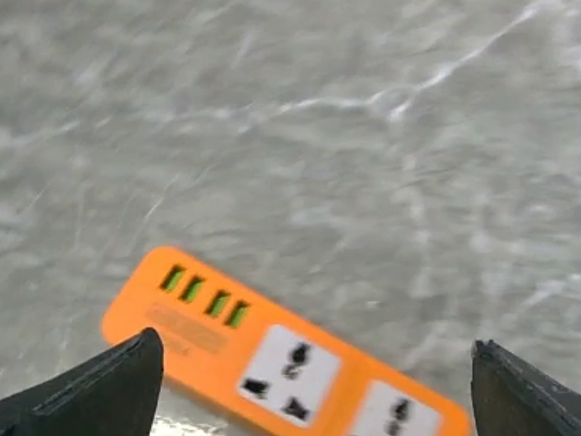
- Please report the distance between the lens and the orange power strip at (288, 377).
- I'd say 245 mm.
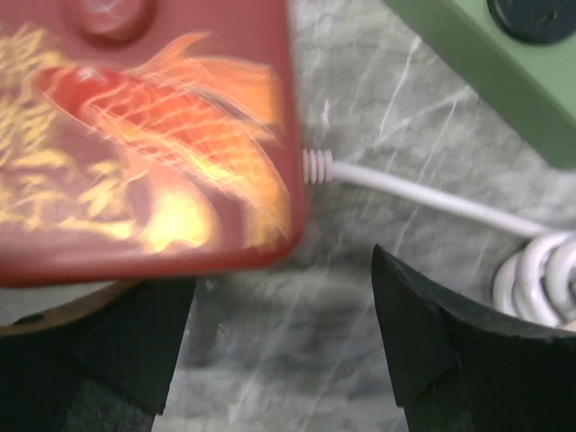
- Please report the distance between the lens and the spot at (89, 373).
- I'd say 74 mm.
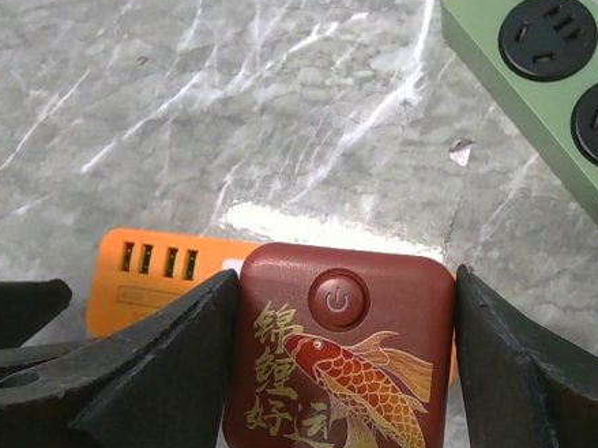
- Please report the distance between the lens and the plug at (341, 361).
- I'd say 126 mm.
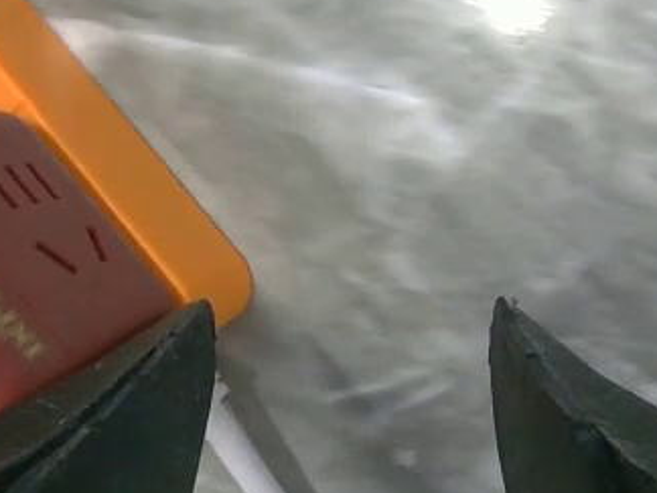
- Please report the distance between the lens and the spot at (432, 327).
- I'd say 175 mm.
